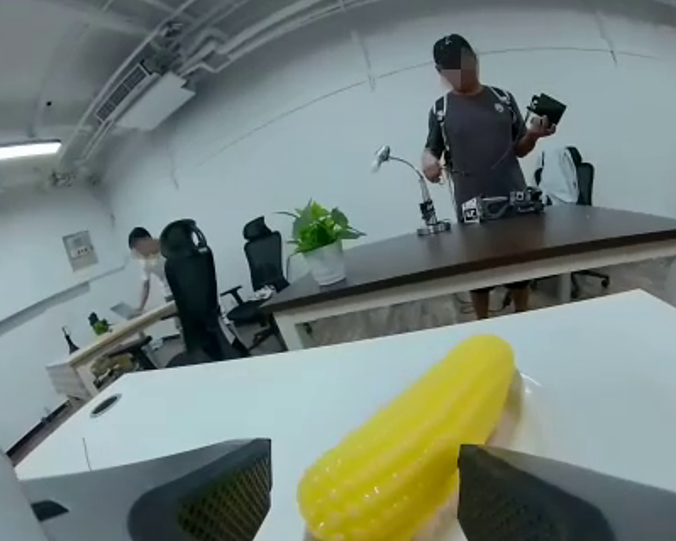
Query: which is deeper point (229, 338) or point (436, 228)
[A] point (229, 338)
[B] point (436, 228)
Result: [A] point (229, 338)
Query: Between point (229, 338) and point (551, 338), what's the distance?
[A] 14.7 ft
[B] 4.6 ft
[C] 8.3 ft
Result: [B] 4.6 ft
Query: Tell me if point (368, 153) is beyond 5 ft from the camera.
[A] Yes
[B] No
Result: [A] Yes
